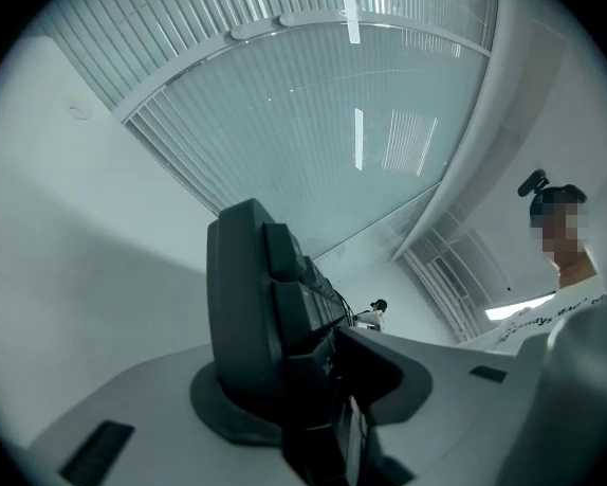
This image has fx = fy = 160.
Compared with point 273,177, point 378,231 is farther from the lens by 70.2 cm.
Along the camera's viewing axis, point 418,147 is 63.1 cm out.
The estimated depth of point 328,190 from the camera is 61.9 cm.
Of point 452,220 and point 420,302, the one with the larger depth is point 420,302.
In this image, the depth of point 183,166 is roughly 31.0 cm.
